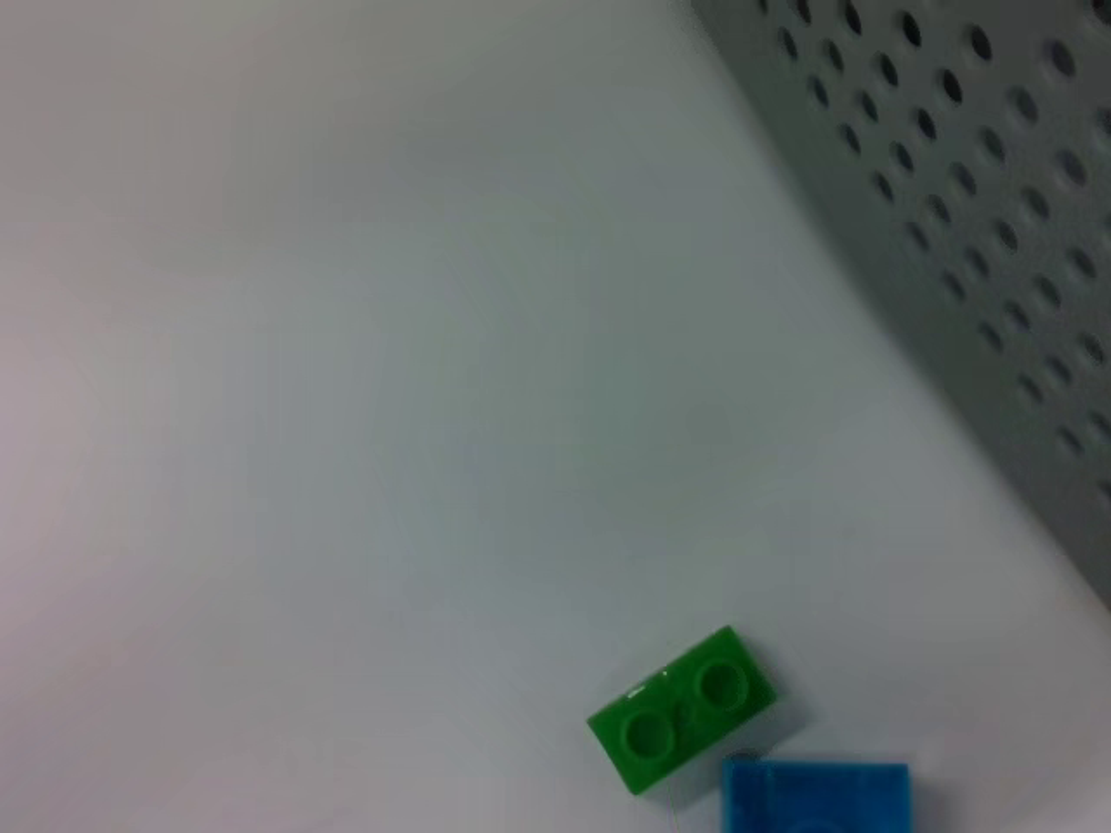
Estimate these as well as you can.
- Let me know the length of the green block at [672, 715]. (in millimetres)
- 32 millimetres
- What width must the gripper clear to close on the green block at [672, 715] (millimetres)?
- 16 millimetres
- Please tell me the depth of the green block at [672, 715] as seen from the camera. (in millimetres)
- 194 millimetres
